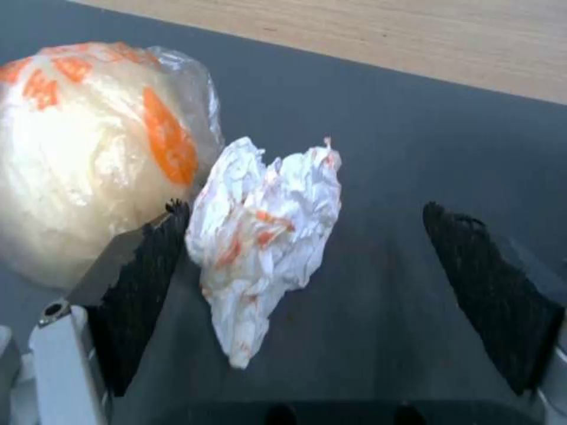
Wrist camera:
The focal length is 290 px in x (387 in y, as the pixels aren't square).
how far the wrapped ball seen at (88,153) from the point at (528,79)
Give it in inches. Roughly is fine.

The distance is about 14 in.

distance camera the wrapped ball seen at (88,153)
Give it in inches. Roughly is fine.

Its depth is about 4 in.

Say the depth of the point at (507,362). Give it in inches. Roughly is fine.

Looks like 3 in.

For my depth test, please say which of the point at (528,79) and the point at (146,213) is the farther object.

Probably the point at (528,79).

Which of the point at (23,274) or the point at (311,73) is the shorter distance from the camera?

The point at (23,274), by the look of it.

Depth of the point at (71,175) from the viewer? Give it in inches. Roughly is fine.

Depth: 4 in.

Along the viewing direction, how far away is the point at (69,213)? Give it in inches. Roughly is fine.

Depth: 4 in.

